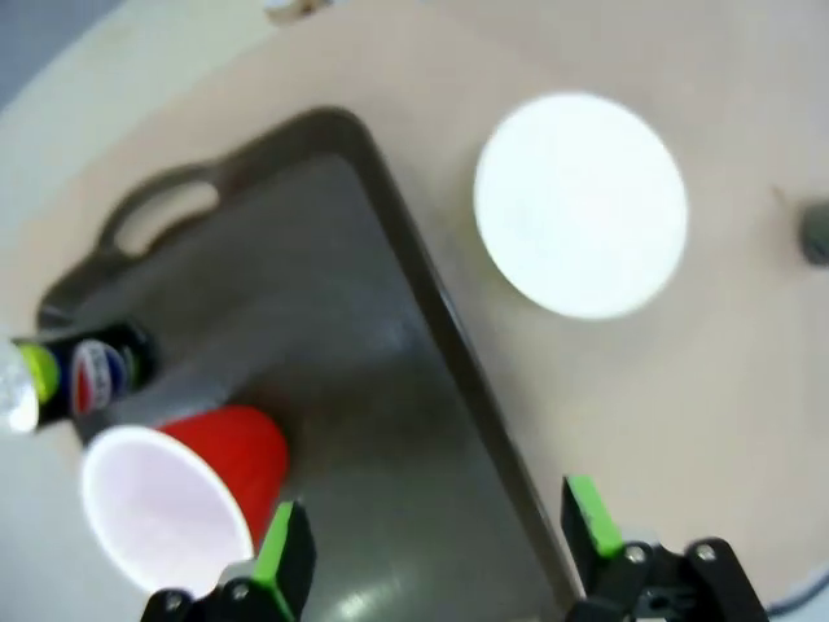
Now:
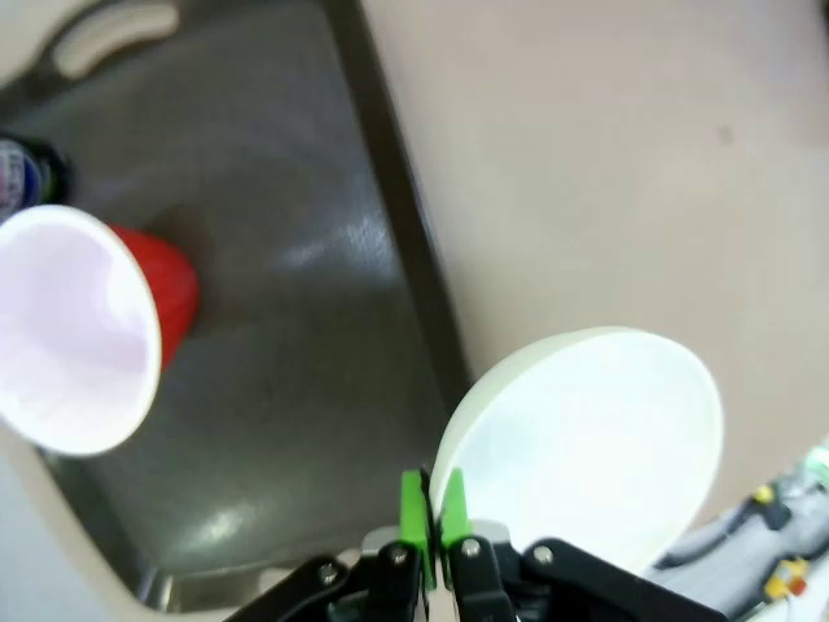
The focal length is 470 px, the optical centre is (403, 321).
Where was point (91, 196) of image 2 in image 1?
[176, 365]
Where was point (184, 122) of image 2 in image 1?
[246, 295]
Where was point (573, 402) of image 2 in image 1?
hidden
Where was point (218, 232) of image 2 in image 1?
[295, 392]
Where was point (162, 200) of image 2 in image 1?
[240, 367]
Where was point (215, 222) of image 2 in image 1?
[291, 383]
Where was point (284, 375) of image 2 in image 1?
[374, 508]
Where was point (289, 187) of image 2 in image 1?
[353, 346]
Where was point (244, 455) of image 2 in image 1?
[345, 574]
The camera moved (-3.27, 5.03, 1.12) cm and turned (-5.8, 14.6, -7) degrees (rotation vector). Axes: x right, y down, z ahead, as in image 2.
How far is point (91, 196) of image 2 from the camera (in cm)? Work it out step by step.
Match in image 1: (176, 365)
Lens distortion: too large to triangulate
Estimated depth ~ 21.4 cm
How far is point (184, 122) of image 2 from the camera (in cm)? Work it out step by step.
Match in image 1: (246, 295)
Lens distortion: too large to triangulate
Estimated depth ~ 21.3 cm
